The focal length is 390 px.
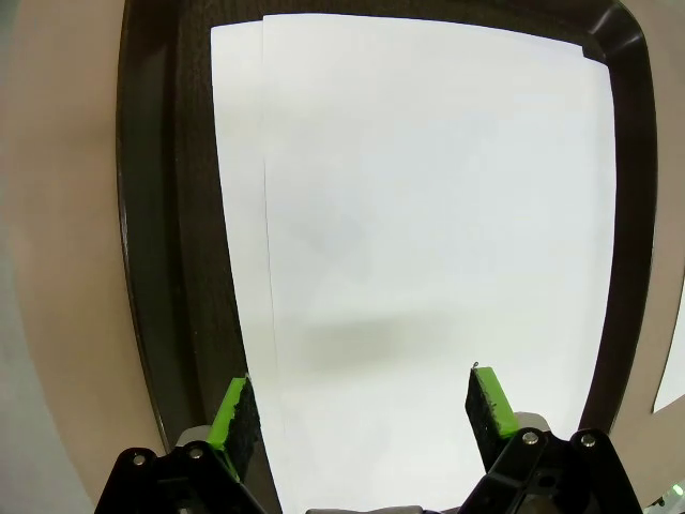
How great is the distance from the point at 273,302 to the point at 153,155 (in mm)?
87

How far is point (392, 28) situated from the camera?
6.38 inches

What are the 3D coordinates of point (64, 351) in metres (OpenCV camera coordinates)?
(-0.151, 0.049, 0.170)

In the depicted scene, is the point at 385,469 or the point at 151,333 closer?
the point at 151,333

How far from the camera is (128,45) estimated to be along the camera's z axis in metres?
0.131

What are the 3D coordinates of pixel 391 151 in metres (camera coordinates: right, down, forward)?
(0.023, -0.051, 0.174)

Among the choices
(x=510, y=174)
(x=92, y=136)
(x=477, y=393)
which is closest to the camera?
(x=477, y=393)

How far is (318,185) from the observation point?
6.74 inches

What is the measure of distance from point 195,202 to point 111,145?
0.053 m

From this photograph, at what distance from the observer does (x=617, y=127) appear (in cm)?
19.2

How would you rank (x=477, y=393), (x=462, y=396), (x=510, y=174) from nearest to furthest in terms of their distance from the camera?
(x=477, y=393), (x=510, y=174), (x=462, y=396)

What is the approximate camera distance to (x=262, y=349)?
0.182m

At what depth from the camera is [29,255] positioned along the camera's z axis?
15.7cm

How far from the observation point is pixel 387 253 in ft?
0.600

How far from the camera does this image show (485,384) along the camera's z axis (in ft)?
0.395

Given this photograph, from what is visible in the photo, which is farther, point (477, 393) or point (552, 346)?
point (552, 346)

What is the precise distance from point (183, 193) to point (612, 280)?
0.259 meters

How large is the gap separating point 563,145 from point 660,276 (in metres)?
0.152

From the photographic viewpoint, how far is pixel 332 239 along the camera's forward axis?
0.580 ft

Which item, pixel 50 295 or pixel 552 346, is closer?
pixel 50 295

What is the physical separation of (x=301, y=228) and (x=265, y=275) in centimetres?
2.7

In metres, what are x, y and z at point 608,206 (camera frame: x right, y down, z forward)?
(0.169, -0.035, 0.202)
